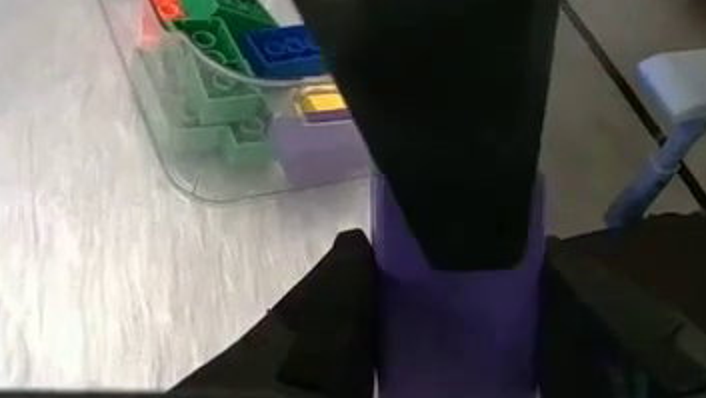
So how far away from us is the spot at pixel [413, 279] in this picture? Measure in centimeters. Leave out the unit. 9
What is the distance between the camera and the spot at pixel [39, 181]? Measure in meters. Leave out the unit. 0.33
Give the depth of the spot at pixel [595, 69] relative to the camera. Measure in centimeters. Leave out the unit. 230
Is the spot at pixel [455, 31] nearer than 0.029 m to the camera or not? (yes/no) no
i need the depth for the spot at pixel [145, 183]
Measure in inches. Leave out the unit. 14
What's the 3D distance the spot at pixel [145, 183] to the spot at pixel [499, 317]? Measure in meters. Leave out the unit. 0.29
